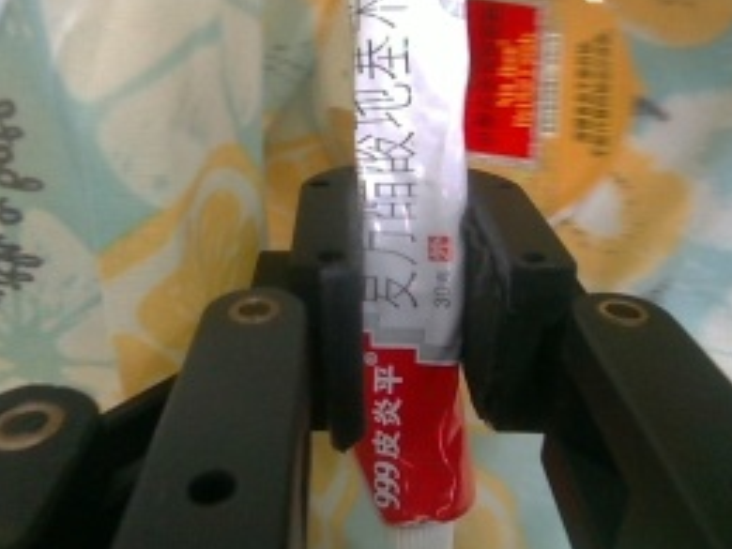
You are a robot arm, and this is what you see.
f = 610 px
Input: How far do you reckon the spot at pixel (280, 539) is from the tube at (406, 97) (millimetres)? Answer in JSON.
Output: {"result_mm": 58}
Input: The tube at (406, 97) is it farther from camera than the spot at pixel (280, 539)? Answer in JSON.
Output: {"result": true}
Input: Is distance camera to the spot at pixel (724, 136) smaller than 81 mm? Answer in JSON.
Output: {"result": false}
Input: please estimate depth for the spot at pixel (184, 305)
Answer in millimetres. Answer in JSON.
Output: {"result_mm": 96}
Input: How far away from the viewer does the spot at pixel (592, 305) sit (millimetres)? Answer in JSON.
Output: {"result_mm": 81}
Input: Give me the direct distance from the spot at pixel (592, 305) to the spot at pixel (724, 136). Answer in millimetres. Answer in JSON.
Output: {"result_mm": 109}
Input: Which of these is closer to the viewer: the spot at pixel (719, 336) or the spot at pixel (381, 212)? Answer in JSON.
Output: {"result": "spot at pixel (381, 212)"}
